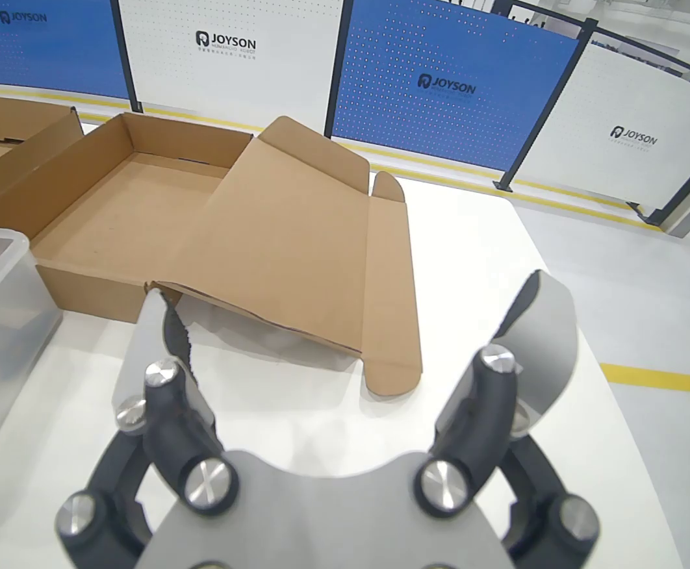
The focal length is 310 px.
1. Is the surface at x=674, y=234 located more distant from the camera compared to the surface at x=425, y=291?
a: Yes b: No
a: Yes
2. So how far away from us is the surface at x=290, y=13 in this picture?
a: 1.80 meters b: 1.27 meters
a: 1.80 meters
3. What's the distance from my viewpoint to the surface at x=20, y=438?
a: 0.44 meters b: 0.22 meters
b: 0.22 meters
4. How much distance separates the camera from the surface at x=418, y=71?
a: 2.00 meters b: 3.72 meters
a: 2.00 meters
